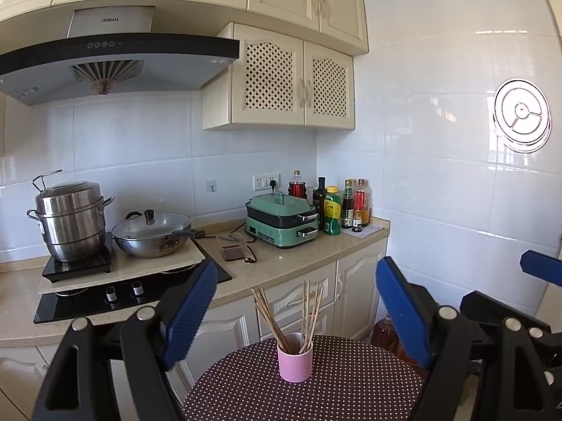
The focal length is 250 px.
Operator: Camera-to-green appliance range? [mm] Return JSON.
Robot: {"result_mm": 1031}
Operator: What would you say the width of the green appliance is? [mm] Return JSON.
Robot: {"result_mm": 336}
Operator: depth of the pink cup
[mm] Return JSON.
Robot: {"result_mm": 470}
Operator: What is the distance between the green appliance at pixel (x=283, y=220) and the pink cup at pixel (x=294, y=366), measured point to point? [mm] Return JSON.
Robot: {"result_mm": 629}
